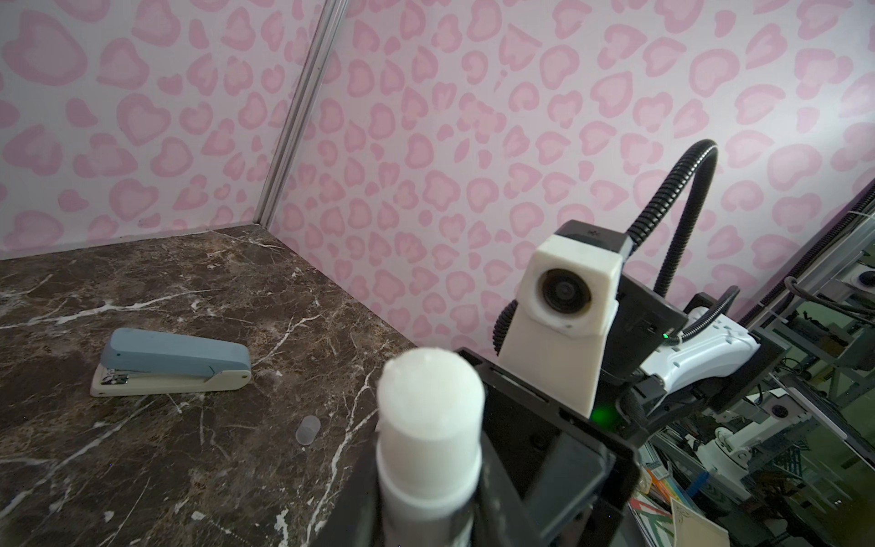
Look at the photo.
1. Suppose someone pokes the stapler so it slides left in the picture; does it go toward the centre or away from the centre of the frame?
away from the centre
2. If this photo were placed immediately to the right of another photo, would the stapler be closer to the join than to this photo's outer edge?
yes
